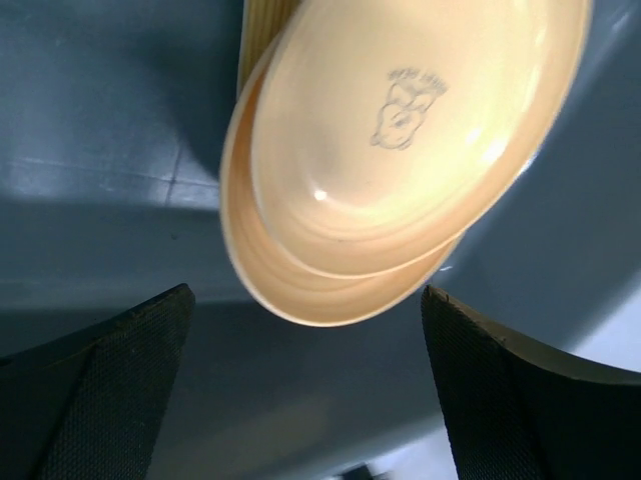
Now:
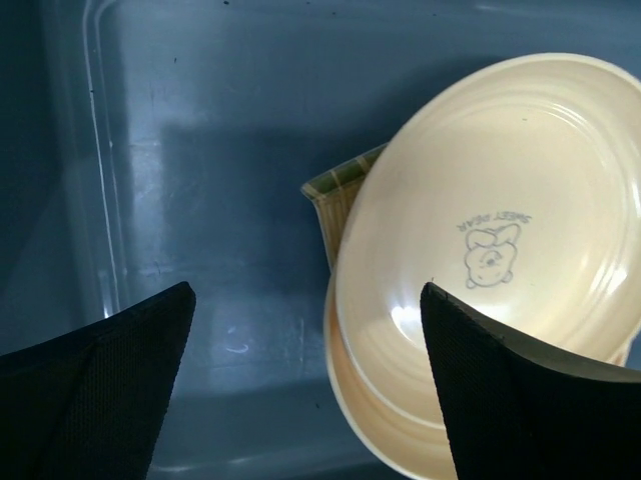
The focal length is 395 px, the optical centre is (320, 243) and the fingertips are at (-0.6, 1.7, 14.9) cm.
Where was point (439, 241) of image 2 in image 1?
[365, 81]
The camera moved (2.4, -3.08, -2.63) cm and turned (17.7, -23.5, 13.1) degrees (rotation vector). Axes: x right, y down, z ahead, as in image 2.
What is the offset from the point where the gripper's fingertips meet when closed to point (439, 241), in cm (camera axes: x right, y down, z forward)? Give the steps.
Match in image 1: (365, 81)
Lens distortion: small
Corrected for the turn = (365, 81) rotated by (-17.7, 23.5, -13.1) degrees = (508, 176)
Shift in x = 508 - 439 = 69 px
Pixels from centre = 508 - 320 = 188 px
Depth = (focal length × move right - pixels from centre × move ahead) / shift = (395 × 2.4 - 188 × (-2.63)) / 69 = (948 - (-494.44)) / 69 = 1442.44 / 69 = 20.9 cm
Right of the camera = (x - centre x) × depth / focal length = (439 - 320) × 20.9 / 395 = 6.3 cm
Down from the camera = (y - centre y) × depth / focal length = (241 - 243) × 20.9 / 395 = -0.1 cm
Offset = (right, down, depth) - fingertips = (6.3, -0.1, 20.9) - (-0.6, 1.7, 14.9) = (6.9, -1.8, 6.0) cm
Between the fingers? no
